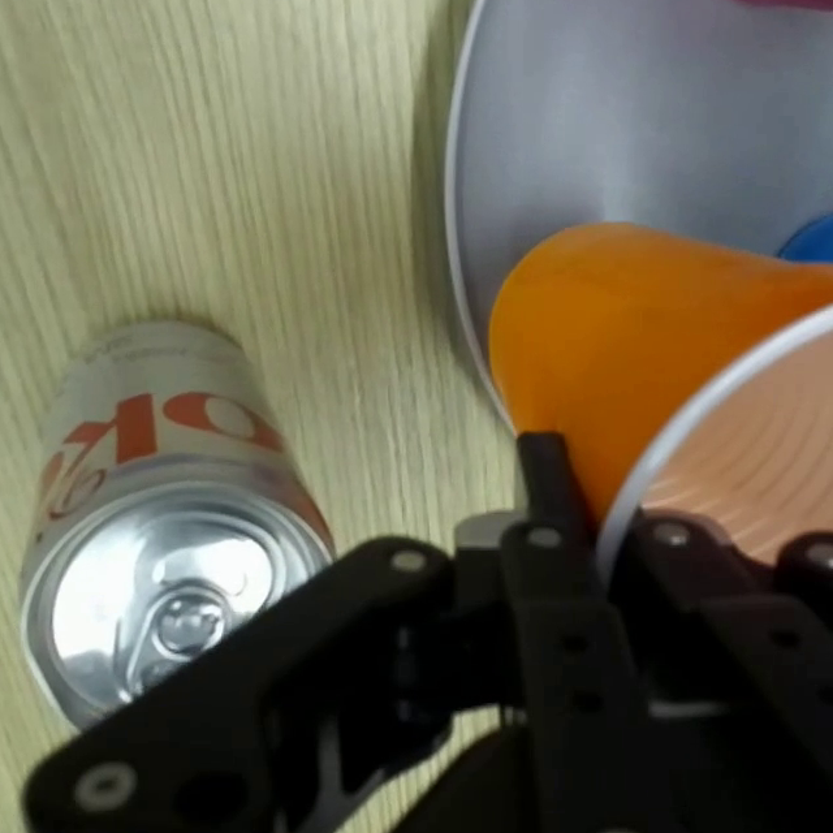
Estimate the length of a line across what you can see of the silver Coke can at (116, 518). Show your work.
Actual size ≈ 5.9 cm
Edges: (19, 583), (271, 416)
Apparent size = sqrt((271 - 19)^2 + (583 - 416)^2) = 302 px
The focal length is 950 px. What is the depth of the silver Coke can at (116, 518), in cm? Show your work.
Distance = focal length * actual size / apparent size = 950 * 5.9 / 302 = 18.6 cm
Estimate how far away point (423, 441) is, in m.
0.286
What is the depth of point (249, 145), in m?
0.244
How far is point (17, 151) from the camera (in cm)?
23.1
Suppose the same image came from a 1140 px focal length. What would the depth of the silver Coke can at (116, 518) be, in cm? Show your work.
Distance = focal length * actual size / apparent size = 1140 * 5.9 / 302 = 22.3 cm
